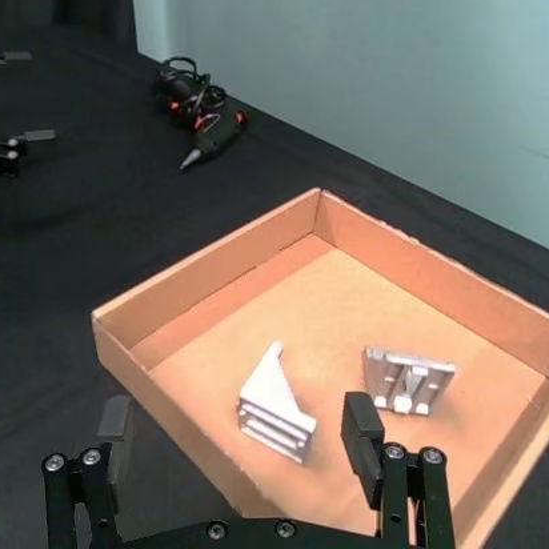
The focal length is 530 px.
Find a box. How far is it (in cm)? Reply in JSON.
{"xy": [315, 276], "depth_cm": 37.5}
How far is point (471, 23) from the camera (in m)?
0.637
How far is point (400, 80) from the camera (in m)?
0.738
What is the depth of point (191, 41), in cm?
104.9
